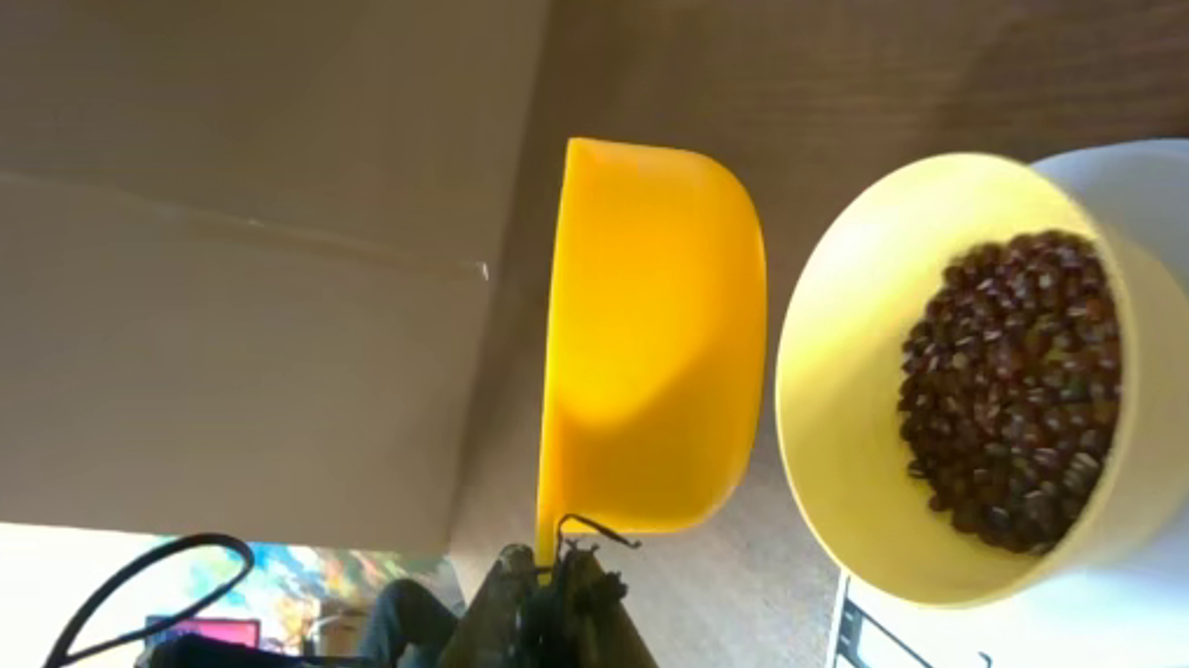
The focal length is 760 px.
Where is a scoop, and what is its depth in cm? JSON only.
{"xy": [650, 332], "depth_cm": 10.7}
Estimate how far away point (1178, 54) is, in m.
0.232
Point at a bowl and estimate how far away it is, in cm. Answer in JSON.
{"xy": [986, 377], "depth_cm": 22.5}
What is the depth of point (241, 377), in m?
0.937
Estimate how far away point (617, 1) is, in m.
0.708
